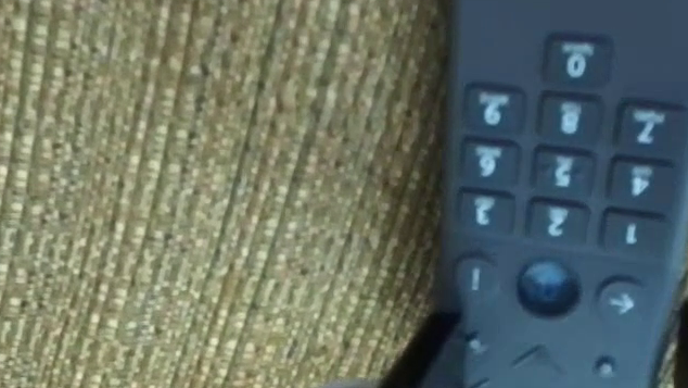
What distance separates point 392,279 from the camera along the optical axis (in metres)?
0.159

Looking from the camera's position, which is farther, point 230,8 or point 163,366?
point 163,366

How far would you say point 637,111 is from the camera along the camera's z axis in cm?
13.1

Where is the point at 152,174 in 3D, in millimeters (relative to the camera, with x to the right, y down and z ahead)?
(-36, -3, 154)

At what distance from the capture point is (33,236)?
6.25 inches

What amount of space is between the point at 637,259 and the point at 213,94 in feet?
0.270

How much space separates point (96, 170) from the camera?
6.08 inches

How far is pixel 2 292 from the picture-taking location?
16.3 centimetres

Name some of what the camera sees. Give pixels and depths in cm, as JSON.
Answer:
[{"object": "remote control", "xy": [562, 145], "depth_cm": 13.5}]

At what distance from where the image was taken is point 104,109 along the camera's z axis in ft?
0.496

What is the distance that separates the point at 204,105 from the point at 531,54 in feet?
0.195

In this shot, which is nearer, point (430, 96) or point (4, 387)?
point (430, 96)

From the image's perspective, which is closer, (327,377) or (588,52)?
(588,52)

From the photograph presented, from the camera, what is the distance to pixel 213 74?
148mm

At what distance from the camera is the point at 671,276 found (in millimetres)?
140

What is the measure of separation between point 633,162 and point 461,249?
3.5cm

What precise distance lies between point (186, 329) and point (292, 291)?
0.023m

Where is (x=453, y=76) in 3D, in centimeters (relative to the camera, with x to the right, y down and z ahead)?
(1.9, -2.0, 14.1)
